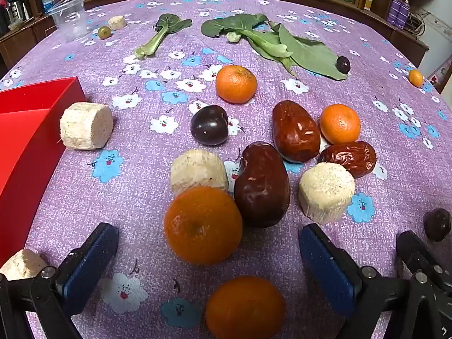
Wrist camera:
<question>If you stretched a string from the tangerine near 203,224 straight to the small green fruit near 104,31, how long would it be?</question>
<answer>A straight line from the tangerine near 203,224 to the small green fruit near 104,31 would be 13.4 in long.</answer>
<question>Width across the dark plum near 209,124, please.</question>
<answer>The breadth of the dark plum near 209,124 is about 1.0 in.</answer>
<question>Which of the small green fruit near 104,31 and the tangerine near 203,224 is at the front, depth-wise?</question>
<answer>Looking at the small green fruit near 104,31 and the tangerine near 203,224, what sits nearer the lens is the tangerine.</answer>
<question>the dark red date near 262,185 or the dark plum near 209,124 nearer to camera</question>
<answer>Of the dark red date near 262,185 and the dark plum near 209,124, the shallower in depth is the dark red date.</answer>
